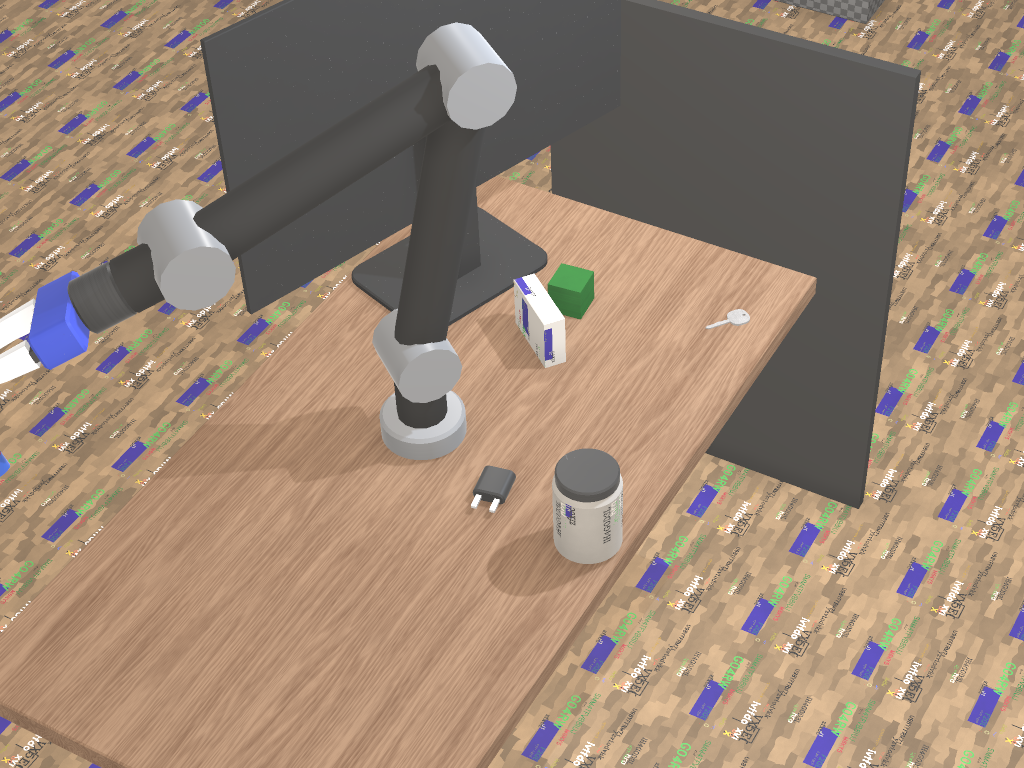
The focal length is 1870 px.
1. how far away is point 559,503 from the camera in this shot
2.02 m
2. How far away does point 401,265 sit from the point where this was shot?
2.44 m
3. I need the actual distance from the key at 733,318 to the cube at 572,290, not the on-screen one.
0.21 m
4. What distance is there between the jar at 587,506 and point 132,305?
0.52 m
5. At what distance from the camera does the jar at 587,506 appear?
2.00 m
